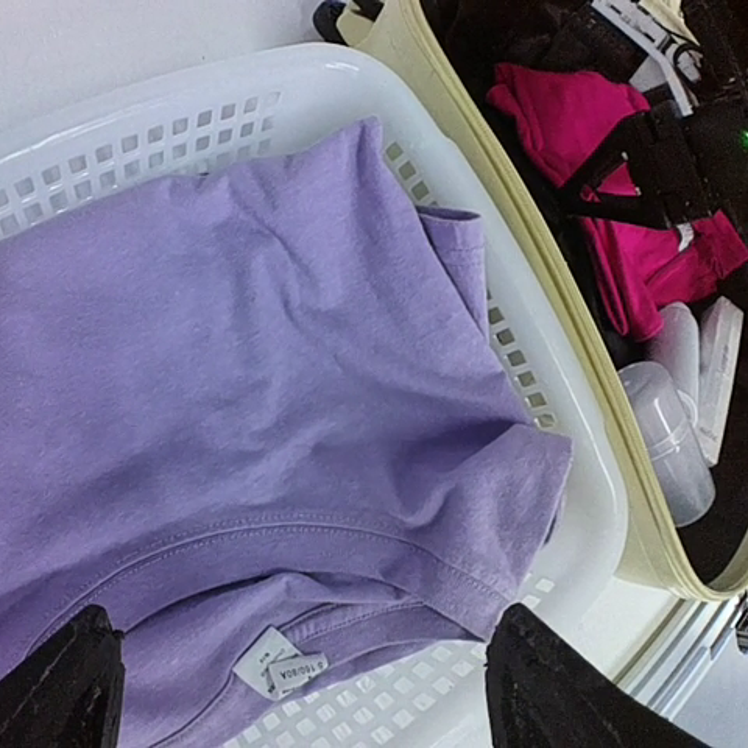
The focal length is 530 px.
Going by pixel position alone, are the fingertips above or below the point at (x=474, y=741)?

Above.

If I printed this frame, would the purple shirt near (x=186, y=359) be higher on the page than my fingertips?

Yes.

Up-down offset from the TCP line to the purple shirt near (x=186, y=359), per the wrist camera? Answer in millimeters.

6 up

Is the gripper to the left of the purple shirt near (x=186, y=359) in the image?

No.

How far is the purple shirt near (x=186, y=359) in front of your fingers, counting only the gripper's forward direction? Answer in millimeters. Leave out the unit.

117

